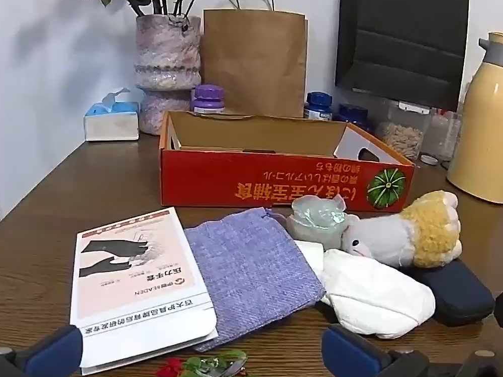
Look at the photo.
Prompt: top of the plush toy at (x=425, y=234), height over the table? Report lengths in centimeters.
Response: 8.5 cm

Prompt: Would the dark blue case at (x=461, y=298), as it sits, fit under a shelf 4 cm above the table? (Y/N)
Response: Y

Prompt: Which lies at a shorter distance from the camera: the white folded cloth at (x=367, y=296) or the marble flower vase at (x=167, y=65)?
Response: The white folded cloth

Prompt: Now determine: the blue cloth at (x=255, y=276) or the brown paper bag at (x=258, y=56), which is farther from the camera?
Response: The brown paper bag

